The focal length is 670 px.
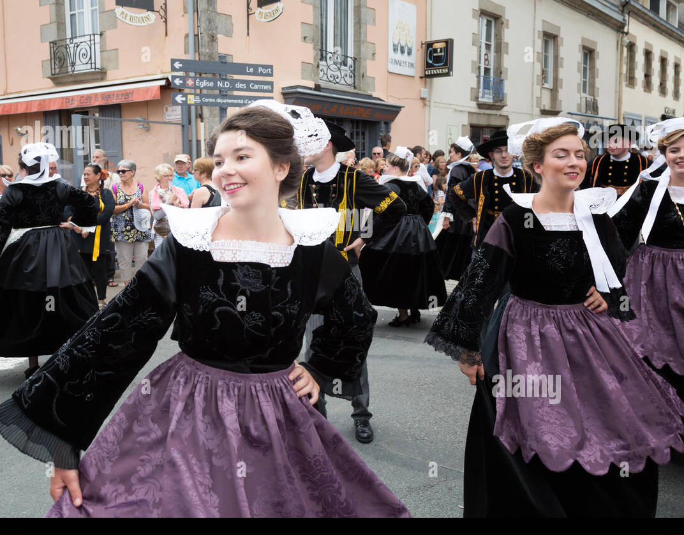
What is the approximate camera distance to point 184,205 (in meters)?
8.32

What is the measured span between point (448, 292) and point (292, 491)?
6.95 metres

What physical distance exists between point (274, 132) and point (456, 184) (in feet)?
20.4

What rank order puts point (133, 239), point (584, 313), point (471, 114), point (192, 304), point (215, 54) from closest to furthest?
point (192, 304) → point (584, 313) → point (133, 239) → point (215, 54) → point (471, 114)

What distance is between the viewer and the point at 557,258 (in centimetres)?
291

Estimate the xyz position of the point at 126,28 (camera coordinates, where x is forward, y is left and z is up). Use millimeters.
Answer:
(12502, 4057, 4489)

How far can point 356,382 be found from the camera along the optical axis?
2457 mm

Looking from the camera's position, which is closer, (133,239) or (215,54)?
(133,239)

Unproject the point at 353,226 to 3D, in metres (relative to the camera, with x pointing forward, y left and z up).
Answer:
(4.90, -0.08, 0.30)

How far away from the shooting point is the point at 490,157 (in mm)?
6687

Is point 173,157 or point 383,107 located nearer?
point 173,157

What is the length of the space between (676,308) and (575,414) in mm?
1682

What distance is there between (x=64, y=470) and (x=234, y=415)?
496mm

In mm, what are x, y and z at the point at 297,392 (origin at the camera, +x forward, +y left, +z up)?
(2109, 141, -391)

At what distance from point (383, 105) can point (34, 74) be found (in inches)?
297

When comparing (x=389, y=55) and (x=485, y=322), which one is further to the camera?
(x=389, y=55)

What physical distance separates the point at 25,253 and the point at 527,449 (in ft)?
14.4

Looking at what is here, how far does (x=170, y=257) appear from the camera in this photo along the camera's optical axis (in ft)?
6.71

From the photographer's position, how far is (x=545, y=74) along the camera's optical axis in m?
21.2

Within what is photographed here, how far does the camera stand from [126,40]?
12539mm

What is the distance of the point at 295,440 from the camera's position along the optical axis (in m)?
2.04

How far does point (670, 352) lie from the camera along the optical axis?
3846mm

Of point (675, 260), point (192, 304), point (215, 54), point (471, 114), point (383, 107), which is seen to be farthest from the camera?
point (471, 114)
